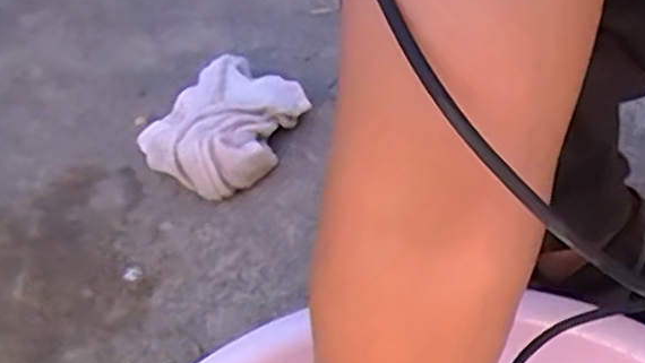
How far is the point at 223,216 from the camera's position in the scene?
80.8 cm

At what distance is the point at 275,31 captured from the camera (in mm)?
1067

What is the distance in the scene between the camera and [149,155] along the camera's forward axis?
847 mm

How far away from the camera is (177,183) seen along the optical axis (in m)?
0.838

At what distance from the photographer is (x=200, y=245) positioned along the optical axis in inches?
30.52

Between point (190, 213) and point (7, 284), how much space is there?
19.3 centimetres

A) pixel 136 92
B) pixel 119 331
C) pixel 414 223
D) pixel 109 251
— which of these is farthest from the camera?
pixel 136 92

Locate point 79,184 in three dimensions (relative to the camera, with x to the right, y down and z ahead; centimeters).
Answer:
(-27.2, 0.6, 86.6)

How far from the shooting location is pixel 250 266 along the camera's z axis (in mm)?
755

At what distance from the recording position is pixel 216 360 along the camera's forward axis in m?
0.462

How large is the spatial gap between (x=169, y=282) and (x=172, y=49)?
43.4 centimetres

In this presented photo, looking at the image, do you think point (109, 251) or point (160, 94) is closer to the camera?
point (109, 251)

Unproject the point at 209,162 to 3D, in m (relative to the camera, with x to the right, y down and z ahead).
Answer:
(-0.116, -0.018, 0.790)

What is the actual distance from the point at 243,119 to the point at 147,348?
0.272m

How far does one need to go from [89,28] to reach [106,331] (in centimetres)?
55.4

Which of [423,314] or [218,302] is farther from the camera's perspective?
[218,302]

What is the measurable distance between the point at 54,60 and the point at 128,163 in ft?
0.833

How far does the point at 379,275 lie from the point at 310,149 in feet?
2.004

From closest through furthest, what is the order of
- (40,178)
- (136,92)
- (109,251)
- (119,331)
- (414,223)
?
(414,223)
(119,331)
(109,251)
(40,178)
(136,92)

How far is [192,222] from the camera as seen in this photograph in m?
0.802

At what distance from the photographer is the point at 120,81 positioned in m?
0.992

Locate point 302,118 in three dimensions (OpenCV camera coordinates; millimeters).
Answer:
(-22, -72, 892)

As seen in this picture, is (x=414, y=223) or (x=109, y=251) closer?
(x=414, y=223)
